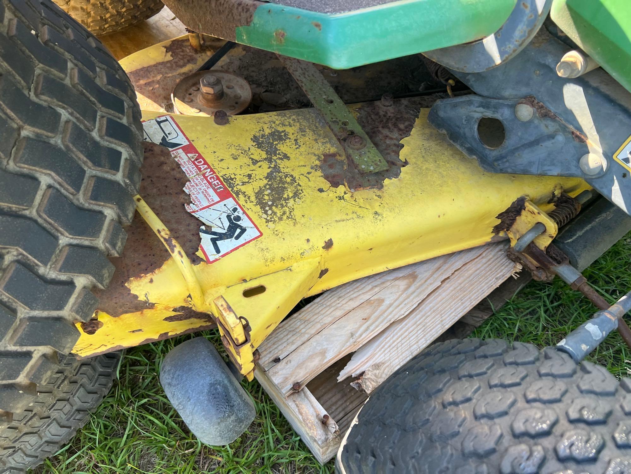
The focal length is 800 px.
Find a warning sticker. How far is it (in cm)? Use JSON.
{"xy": [204, 192], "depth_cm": 110.4}
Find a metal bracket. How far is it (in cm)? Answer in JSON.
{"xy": [518, 137], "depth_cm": 110.5}
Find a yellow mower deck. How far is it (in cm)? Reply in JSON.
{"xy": [301, 222], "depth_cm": 109.8}
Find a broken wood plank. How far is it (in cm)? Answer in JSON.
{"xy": [363, 320], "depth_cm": 119.0}
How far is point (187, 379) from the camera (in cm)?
109.4
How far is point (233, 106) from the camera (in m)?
1.285
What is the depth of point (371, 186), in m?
1.145
